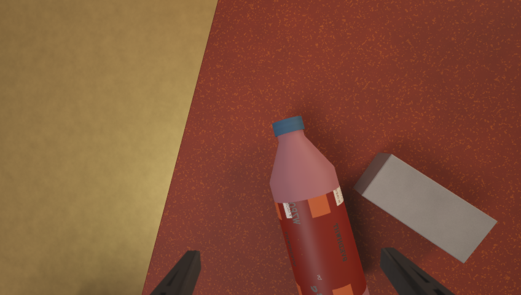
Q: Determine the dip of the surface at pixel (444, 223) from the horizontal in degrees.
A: Approximately 0°.
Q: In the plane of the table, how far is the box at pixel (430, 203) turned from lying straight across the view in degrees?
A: Approximately 34°.
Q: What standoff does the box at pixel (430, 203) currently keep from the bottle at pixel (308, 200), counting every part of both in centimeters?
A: Approximately 1.6 cm.
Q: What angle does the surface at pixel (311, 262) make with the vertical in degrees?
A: Approximately 71°.
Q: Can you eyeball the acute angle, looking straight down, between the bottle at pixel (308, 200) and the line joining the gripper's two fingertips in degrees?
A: Approximately 76°.
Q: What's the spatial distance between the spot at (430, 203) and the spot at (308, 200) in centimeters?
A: Approximately 10.8 cm.
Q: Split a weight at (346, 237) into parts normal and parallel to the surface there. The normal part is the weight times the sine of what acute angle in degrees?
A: Approximately 39°.
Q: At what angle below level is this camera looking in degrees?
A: Approximately 81°.
